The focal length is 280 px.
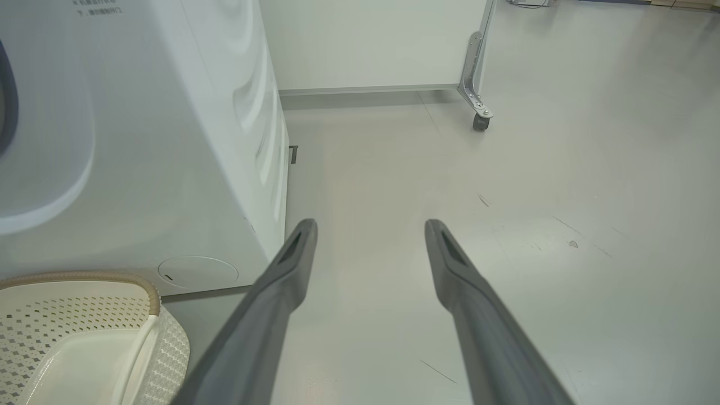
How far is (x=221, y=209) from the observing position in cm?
30.1

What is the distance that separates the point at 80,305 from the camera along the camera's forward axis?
0.355 meters

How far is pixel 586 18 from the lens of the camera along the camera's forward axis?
1.721 meters

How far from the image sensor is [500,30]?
57.58 inches

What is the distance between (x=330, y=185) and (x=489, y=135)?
48.0cm

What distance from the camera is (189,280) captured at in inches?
15.48

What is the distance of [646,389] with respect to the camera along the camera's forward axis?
0.356m

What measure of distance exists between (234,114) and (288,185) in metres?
0.337

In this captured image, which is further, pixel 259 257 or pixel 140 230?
pixel 259 257

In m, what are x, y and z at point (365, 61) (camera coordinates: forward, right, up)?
(0.766, 0.022, 0.384)

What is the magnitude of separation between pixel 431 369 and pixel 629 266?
43.3 cm

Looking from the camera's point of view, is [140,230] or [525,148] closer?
[140,230]

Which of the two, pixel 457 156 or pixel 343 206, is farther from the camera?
pixel 457 156

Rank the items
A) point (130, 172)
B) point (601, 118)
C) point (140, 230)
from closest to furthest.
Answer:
point (130, 172) → point (140, 230) → point (601, 118)

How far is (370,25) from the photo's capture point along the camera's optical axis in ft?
2.282

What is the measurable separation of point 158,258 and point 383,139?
1.887 feet

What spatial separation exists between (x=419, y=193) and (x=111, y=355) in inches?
23.38

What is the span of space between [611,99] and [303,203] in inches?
44.14

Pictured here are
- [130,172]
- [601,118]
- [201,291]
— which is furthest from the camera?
[601,118]

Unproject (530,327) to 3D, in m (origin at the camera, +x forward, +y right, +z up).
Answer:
(0.420, 0.266, -0.195)

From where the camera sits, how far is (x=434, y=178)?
0.654m

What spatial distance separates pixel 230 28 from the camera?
1.018 feet

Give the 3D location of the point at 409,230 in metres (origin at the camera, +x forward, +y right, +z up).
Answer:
(0.546, 0.100, -0.059)
